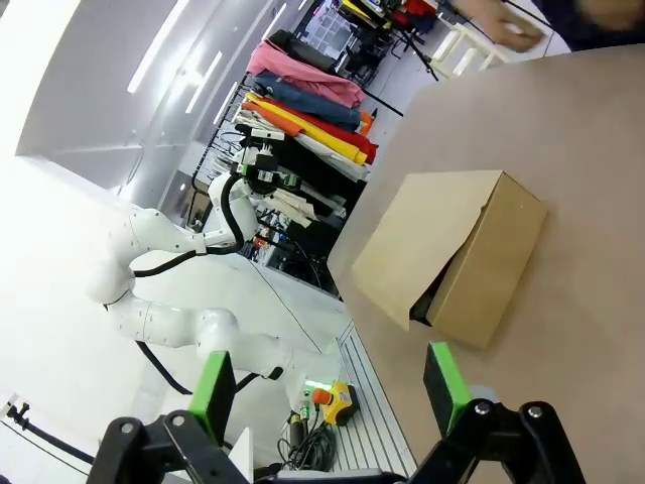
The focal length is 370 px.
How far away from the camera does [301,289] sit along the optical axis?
83.67 inches

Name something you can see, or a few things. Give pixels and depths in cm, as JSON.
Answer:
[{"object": "box", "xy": [443, 258], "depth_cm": 38.5}]

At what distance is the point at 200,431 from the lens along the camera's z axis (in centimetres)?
10.0

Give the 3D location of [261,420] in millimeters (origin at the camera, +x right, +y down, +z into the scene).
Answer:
(-382, 1051, 2064)

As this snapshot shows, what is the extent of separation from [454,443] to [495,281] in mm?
311

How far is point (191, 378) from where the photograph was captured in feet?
6.44

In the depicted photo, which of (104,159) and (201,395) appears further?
(104,159)

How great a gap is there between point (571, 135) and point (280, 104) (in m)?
1.69

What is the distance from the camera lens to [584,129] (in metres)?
0.35

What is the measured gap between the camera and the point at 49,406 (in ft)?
6.42

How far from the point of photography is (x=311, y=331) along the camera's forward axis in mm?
2026

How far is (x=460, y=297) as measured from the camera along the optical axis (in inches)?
14.31

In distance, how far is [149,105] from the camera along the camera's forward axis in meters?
3.36

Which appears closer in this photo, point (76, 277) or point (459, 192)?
point (459, 192)

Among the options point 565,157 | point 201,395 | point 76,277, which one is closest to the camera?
point 201,395

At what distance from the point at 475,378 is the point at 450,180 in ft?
0.81

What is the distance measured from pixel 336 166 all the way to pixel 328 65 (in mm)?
623

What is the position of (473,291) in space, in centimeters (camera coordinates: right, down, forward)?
(15.8, 4.5, 36.4)
